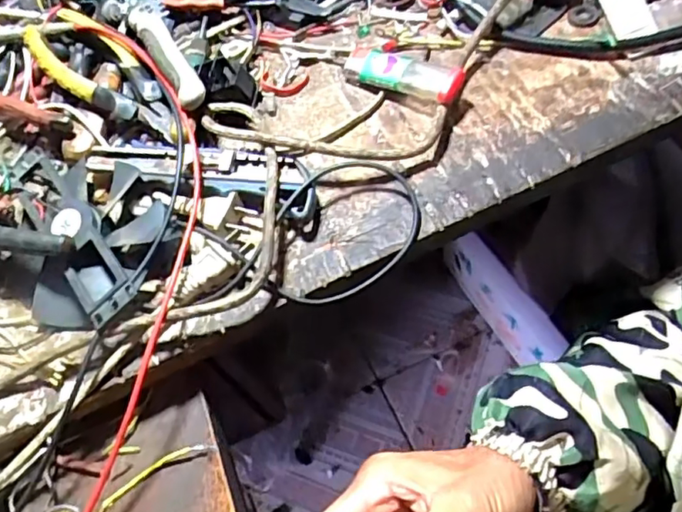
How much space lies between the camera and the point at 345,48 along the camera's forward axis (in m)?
0.432

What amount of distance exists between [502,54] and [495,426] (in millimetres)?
241

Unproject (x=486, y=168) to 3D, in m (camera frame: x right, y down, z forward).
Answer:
(0.087, -0.052, 0.363)

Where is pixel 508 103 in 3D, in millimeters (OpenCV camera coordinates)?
(105, -96, 385)

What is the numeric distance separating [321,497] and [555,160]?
0.898 metres

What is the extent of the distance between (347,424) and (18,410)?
0.867m

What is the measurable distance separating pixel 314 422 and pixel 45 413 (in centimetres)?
84.4

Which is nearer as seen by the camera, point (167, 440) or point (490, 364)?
point (167, 440)

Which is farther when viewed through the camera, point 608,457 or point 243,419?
point 243,419

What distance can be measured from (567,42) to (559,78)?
32 mm

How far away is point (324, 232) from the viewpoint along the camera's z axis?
14.19 inches

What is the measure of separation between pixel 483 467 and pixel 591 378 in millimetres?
90

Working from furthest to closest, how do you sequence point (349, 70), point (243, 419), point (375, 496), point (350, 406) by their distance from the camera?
point (350, 406) > point (243, 419) > point (349, 70) > point (375, 496)

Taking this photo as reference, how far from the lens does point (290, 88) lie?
1.377 ft

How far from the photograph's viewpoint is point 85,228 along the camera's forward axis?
0.348m

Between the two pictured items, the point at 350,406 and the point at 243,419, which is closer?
the point at 243,419

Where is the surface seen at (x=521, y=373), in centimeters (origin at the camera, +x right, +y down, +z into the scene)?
(11.2, 7.3, 37.8)

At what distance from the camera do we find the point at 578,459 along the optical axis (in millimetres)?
337

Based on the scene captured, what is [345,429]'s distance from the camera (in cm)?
114.3

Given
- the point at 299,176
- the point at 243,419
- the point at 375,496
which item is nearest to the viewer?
the point at 375,496

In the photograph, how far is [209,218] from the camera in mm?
368

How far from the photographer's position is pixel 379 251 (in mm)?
348

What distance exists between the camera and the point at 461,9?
0.421m
